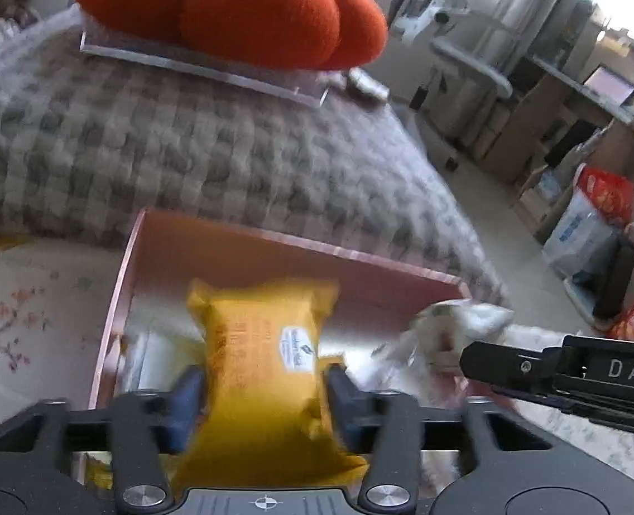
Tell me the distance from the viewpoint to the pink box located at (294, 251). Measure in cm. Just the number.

27.9

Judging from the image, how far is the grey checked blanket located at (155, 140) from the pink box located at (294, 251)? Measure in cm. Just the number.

12.2

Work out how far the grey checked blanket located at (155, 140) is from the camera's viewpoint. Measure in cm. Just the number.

25.7

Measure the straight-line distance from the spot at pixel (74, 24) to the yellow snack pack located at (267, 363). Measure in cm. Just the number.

46.8

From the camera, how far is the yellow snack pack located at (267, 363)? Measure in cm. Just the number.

13.1

